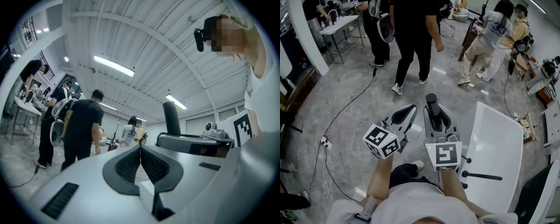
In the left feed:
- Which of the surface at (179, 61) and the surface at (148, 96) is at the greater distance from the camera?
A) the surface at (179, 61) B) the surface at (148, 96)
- B
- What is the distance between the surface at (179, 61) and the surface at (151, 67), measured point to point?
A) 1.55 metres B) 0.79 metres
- B
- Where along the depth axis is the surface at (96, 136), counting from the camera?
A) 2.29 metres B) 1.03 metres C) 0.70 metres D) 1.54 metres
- C
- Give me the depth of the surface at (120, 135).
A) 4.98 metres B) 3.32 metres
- A
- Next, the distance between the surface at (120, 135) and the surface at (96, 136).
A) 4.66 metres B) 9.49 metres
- A
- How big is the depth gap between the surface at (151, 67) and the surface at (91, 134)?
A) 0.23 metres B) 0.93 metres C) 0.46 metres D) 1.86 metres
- B
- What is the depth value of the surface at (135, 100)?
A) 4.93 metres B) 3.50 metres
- B
